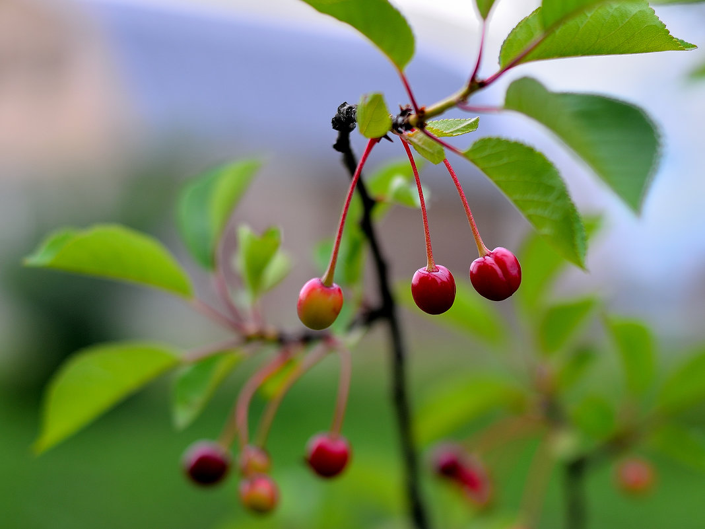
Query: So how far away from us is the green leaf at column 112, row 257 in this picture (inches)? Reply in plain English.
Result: In this image, the depth of the green leaf at column 112, row 257 is roughly 13 in.
